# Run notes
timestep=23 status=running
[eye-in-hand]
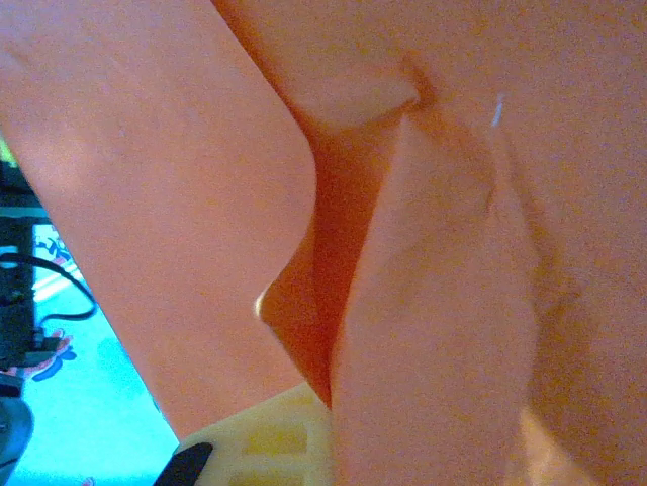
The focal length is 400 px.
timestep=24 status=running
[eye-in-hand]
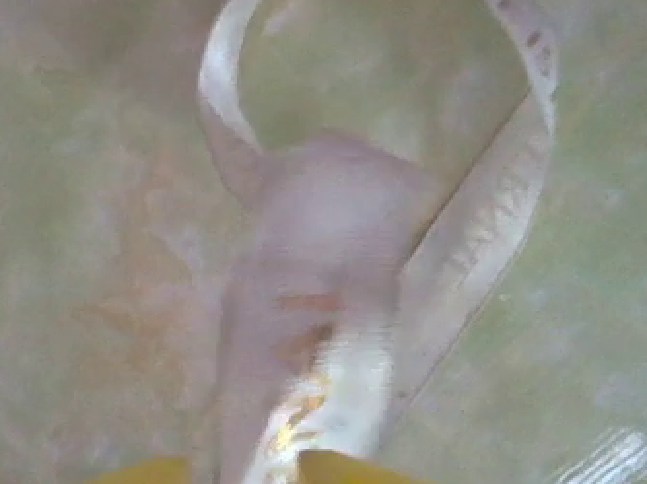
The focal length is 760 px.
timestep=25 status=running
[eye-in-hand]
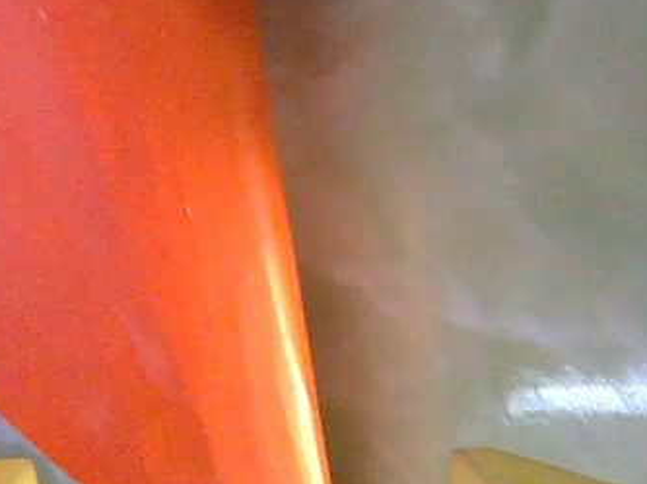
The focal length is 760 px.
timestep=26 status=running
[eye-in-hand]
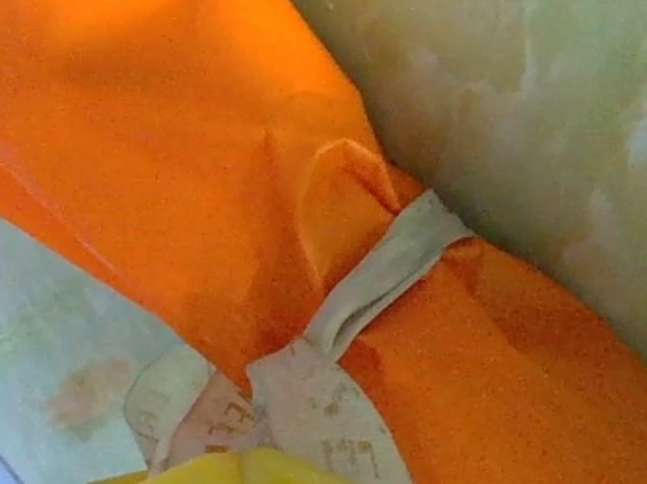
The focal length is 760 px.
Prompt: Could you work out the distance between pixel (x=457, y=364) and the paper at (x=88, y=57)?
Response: 9.6 centimeters

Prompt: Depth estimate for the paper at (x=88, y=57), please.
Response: 15.3 centimeters

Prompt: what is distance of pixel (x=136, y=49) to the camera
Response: 15.2 centimeters

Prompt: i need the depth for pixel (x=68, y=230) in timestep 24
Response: 23.7 centimeters

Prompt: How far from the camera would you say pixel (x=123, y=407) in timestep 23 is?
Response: 68.9 centimeters

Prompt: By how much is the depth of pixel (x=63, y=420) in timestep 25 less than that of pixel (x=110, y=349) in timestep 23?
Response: 52.7 centimeters

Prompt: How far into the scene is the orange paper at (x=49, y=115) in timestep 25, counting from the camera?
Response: 15.5 centimeters

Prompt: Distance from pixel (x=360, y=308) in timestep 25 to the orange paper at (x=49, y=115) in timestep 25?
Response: 7.6 centimeters

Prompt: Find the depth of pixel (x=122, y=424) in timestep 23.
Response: 67.3 centimeters

